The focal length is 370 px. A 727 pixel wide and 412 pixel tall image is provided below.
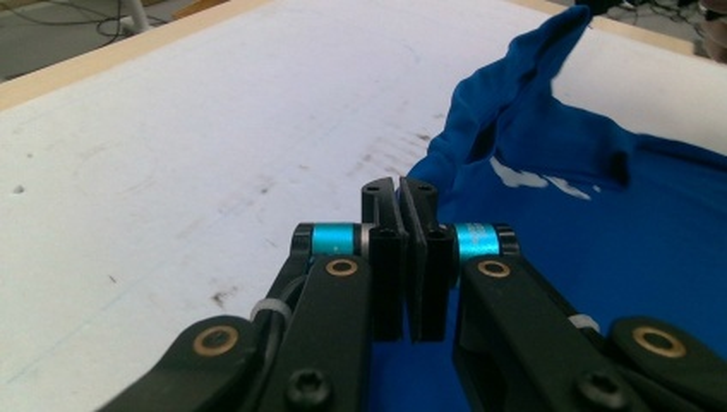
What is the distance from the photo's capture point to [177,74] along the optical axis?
323mm

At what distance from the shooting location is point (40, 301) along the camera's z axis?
185mm

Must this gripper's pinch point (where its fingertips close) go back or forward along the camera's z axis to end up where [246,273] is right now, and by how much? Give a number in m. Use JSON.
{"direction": "forward", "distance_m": 0.090}

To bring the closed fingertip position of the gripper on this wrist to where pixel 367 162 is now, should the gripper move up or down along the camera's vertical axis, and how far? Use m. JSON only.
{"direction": "up", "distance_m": 0.033}

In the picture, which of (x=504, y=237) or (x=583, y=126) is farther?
(x=583, y=126)

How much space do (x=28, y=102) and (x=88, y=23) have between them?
75.70 inches

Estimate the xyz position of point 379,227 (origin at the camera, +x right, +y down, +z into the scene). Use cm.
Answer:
(0.4, 0.5, 9.0)

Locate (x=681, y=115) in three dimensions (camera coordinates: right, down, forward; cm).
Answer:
(28.1, -8.0, 32.7)

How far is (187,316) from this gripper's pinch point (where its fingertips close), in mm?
132

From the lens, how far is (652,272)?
0.701 feet

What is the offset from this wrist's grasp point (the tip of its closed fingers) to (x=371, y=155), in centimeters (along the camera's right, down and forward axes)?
(-0.5, -3.8, 15.7)

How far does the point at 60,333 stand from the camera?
0.175 metres

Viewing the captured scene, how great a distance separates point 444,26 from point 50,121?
381mm

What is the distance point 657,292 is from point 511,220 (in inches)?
3.36

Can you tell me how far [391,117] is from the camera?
30.0 cm

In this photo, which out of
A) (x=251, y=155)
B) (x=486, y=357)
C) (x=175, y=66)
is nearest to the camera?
(x=486, y=357)

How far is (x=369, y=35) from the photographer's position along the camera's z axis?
0.392 metres

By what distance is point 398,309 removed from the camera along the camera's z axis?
0.089 metres

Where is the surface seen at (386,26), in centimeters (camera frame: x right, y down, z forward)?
(2.5, -19.7, 40.7)

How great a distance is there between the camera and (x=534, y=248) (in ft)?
0.726

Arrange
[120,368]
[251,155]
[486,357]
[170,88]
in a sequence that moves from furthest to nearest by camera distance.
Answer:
[170,88]
[251,155]
[120,368]
[486,357]

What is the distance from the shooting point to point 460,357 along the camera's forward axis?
0.259 feet

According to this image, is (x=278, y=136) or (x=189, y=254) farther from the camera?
(x=278, y=136)

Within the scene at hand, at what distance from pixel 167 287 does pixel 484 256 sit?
0.573ft

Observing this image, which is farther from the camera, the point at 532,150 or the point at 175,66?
the point at 175,66

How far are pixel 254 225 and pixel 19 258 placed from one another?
0.124m

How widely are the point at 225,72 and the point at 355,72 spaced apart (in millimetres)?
116
